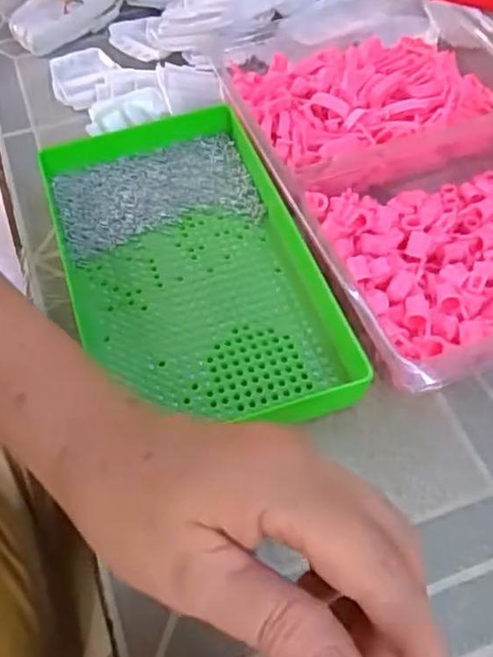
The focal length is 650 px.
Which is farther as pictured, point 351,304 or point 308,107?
point 308,107

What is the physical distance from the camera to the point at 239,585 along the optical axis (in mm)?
208

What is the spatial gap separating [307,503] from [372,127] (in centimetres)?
33.9

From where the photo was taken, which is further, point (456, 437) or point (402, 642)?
point (456, 437)

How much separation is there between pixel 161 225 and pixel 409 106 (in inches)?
8.19

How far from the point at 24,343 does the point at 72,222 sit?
184 millimetres

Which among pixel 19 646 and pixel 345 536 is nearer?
pixel 345 536

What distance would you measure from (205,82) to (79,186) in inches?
6.11

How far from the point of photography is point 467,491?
36.7 centimetres

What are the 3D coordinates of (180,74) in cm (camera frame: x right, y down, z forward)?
(-5.6, -21.6, 53.4)

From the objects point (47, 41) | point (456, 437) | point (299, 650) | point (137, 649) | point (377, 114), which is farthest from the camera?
point (47, 41)

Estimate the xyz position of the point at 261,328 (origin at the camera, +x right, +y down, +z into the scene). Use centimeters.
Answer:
(0.9, -0.1, 40.5)

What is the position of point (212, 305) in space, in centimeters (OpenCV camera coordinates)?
(-2.2, -1.6, 41.5)

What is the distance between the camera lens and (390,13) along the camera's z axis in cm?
55.7

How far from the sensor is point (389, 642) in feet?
0.70

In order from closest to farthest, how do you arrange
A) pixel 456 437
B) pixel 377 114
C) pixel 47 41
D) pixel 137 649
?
pixel 137 649, pixel 456 437, pixel 377 114, pixel 47 41

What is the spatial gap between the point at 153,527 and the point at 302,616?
52 mm

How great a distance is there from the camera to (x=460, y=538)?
1.164ft

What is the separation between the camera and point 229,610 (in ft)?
0.68

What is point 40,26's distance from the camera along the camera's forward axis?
1.845 feet

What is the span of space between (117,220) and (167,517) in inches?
11.07

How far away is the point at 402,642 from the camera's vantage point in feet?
0.69

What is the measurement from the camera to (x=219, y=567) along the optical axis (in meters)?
0.21
